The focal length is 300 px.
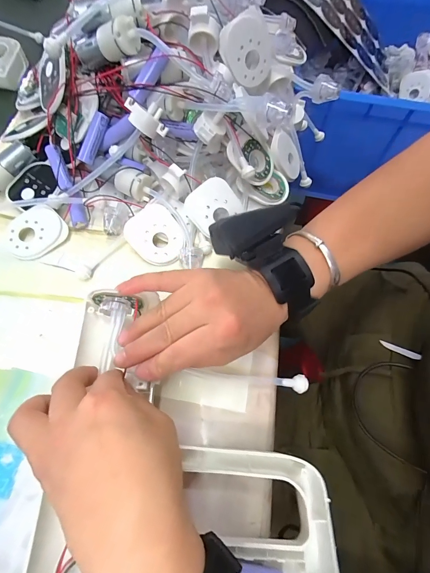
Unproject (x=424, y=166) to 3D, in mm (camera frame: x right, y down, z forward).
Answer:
(162, -93, 232)

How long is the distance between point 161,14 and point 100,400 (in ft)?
1.089

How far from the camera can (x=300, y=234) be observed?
25.5 cm

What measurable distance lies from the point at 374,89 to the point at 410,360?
1.791ft

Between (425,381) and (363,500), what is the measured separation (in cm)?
15.6

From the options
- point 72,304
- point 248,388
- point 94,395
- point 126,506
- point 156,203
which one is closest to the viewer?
point 126,506

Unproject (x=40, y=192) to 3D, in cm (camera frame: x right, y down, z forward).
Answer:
(-18.0, -9.7, 30.9)

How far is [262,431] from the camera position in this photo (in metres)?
0.234

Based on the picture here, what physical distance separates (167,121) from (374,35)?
1.836ft

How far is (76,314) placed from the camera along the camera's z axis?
26.5 centimetres

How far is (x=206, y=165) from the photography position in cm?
32.6

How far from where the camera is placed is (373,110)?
1.567 feet

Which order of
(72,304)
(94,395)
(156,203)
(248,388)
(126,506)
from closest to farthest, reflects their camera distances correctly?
(126,506) → (94,395) → (248,388) → (72,304) → (156,203)

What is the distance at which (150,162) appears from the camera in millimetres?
319

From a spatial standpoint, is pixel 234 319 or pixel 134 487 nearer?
pixel 134 487

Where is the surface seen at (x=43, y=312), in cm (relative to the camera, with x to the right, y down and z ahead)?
(-15.3, 2.3, 26.8)

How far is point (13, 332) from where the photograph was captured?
261mm

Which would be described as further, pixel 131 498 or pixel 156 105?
pixel 156 105

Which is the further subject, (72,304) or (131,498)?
(72,304)

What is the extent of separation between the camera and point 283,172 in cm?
33.5

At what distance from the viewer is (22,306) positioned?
0.269 meters

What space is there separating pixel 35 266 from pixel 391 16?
0.942 meters

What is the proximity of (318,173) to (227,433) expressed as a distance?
562 millimetres
